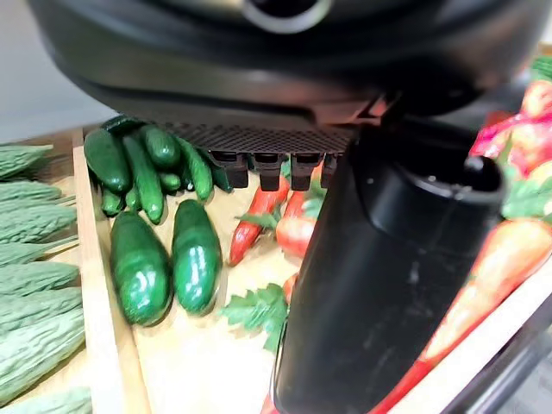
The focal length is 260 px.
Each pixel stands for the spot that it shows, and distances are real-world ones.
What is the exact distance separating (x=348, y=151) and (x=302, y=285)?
38 mm

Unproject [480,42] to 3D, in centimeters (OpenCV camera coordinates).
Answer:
(3.0, -2.7, 4.1)

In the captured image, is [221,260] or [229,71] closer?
[229,71]

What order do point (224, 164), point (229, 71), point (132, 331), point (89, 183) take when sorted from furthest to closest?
point (89, 183), point (132, 331), point (224, 164), point (229, 71)

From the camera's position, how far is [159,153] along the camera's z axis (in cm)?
36.8

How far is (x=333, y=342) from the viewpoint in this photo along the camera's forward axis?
6.9 centimetres

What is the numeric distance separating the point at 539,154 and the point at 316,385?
1.035 ft

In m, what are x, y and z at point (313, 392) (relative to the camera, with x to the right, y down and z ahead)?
(0.008, 0.054, 0.080)

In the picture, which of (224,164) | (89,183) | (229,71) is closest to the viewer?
(229,71)

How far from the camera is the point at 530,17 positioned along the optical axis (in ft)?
0.126

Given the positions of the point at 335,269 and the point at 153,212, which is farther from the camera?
the point at 153,212

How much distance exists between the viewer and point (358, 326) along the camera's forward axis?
0.210ft

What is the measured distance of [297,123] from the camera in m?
0.062

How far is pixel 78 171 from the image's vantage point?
1.133 ft

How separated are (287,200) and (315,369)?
25.1cm

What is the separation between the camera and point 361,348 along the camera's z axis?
0.067m

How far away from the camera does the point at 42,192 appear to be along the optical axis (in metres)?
0.355

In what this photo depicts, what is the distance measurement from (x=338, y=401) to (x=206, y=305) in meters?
0.176

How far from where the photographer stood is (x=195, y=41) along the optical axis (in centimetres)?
4.2

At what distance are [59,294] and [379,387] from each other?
0.883 ft

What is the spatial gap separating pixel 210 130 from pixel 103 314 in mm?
201

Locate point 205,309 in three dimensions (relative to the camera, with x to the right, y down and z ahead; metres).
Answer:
(-0.074, 0.083, 0.232)
